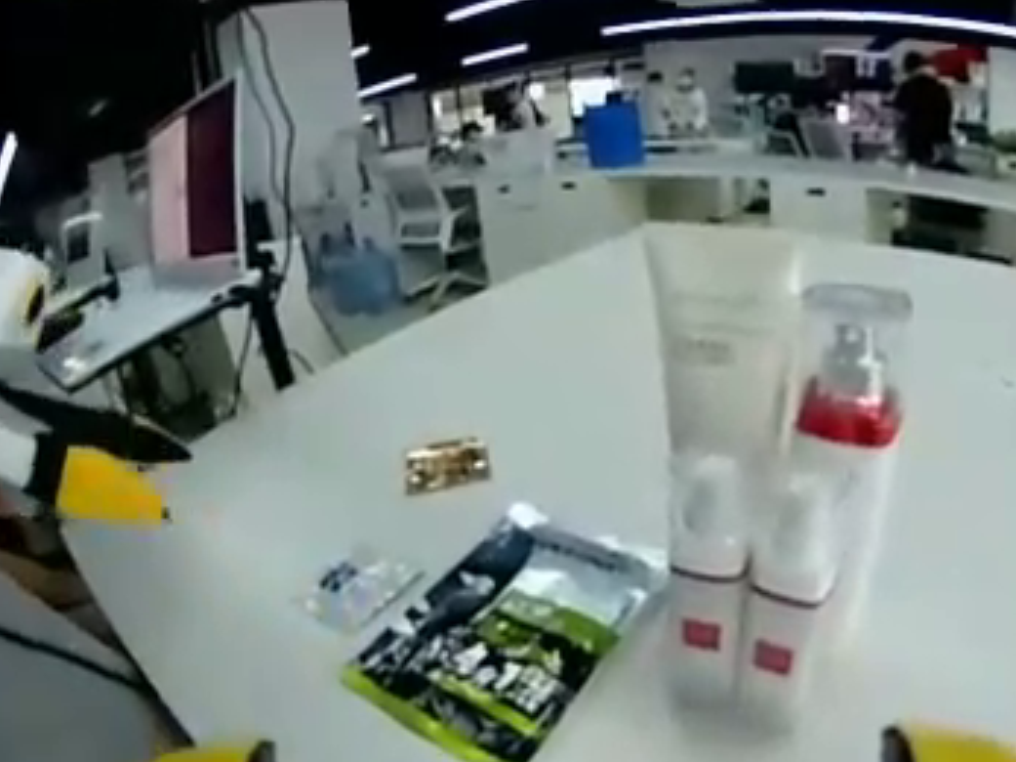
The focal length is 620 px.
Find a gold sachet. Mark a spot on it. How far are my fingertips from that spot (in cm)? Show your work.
Where the fingertips would meet: pixel (628, 718), depth ≈ 12.8 cm
Gold sachet: pixel (446, 467), depth ≈ 45.4 cm
Ahead = object depth - fingertip depth = 45.4 - 12.8 = 32.6 cm
Right of the fingertips ≈ -11.0 cm
Down from the fingertips ≈ -5.6 cm
Distance = √(ahead² + right² + down²) = √(32.6² + (-11.0)² + (-5.6)²) = 34.9 cm
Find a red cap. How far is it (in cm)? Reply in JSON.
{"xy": [847, 429], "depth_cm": 19.7}
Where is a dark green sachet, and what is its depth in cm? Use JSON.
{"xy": [502, 646], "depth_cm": 28.9}
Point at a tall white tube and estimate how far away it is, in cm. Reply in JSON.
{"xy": [721, 356], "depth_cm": 21.8}
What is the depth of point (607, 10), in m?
4.617
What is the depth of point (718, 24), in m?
4.579
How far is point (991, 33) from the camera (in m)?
3.499
